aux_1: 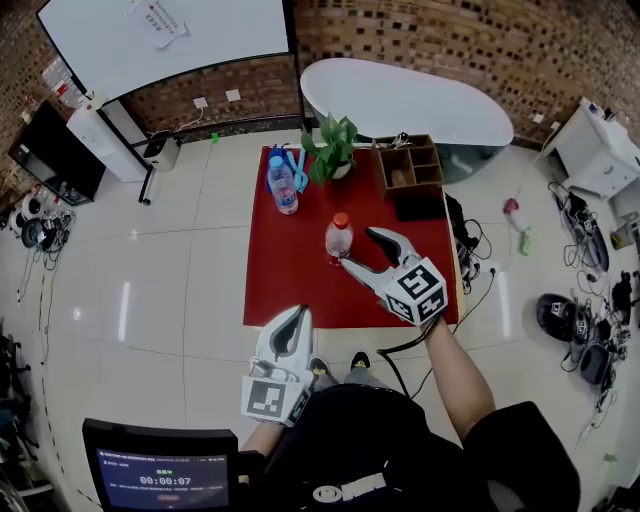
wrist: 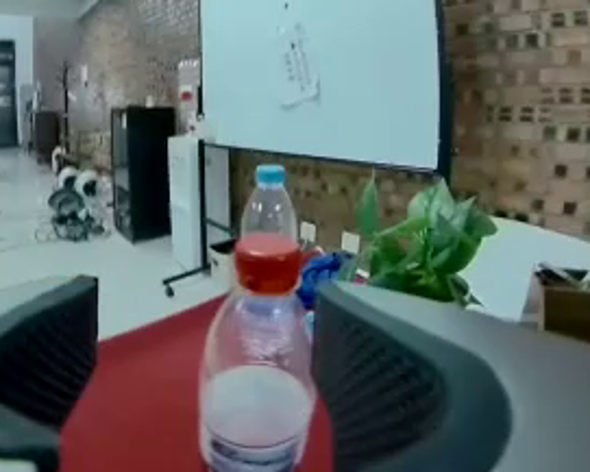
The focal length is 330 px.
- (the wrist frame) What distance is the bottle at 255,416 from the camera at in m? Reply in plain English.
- It's 0.17 meters away.
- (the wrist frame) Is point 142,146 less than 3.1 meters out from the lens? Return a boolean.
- true
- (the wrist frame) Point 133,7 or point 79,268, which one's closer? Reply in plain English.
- Point 79,268, it seems.
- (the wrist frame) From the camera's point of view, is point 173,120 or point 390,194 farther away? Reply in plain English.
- I'd go with point 173,120.
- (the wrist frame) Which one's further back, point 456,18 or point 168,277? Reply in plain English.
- Point 168,277 is more distant.
